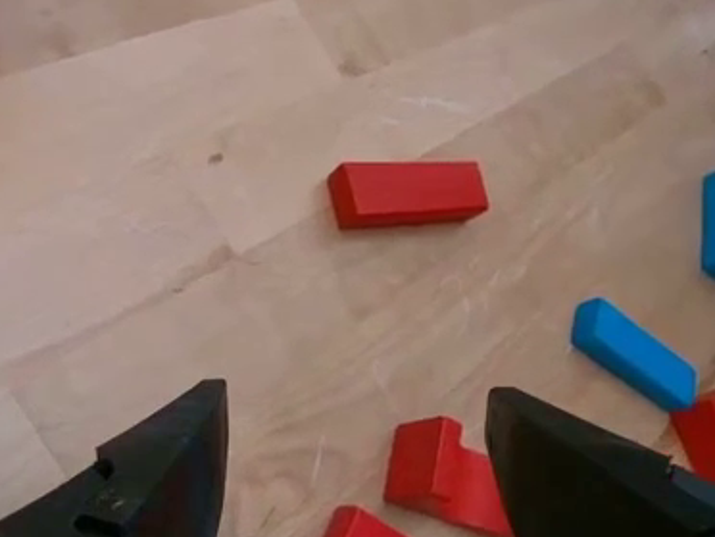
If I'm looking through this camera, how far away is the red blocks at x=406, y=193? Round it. 11 inches
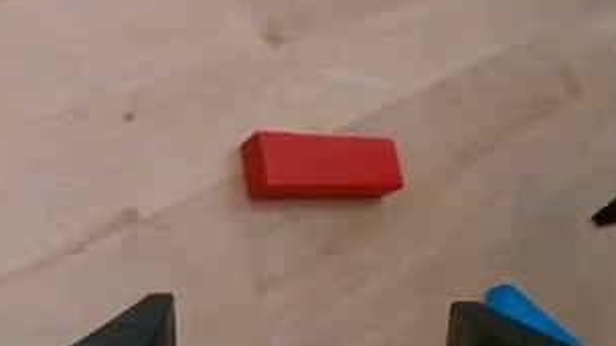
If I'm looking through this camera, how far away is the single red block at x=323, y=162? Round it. 11 inches
